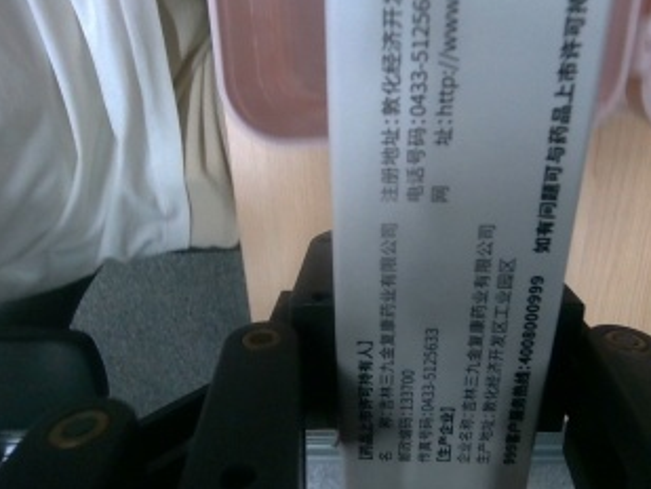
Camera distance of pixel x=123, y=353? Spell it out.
forty-six inches
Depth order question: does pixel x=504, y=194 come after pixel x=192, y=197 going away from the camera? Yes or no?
no
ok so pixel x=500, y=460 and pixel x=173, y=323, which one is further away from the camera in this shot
pixel x=173, y=323
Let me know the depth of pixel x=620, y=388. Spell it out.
two inches
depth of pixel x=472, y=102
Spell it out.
two inches
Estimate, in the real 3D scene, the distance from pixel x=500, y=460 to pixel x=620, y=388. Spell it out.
one inch
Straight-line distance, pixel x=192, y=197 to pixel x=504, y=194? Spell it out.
fourteen inches
